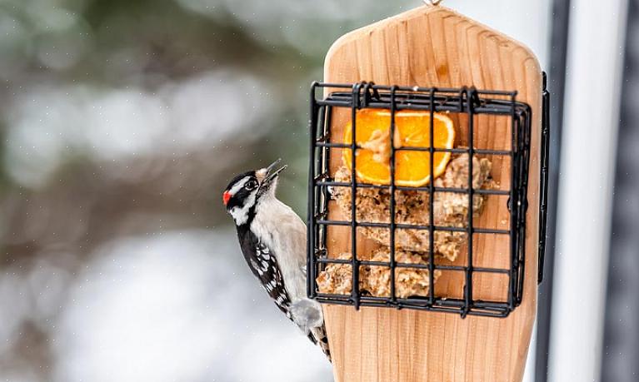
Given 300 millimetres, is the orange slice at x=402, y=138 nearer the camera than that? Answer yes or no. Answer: no
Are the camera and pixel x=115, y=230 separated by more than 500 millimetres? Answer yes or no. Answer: yes
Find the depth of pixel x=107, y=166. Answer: approximately 1090 millimetres
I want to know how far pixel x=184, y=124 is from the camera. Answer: approximately 1083 millimetres
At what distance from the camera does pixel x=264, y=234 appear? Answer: approximately 963 millimetres
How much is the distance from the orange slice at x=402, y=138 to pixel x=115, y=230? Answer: approximately 446 millimetres
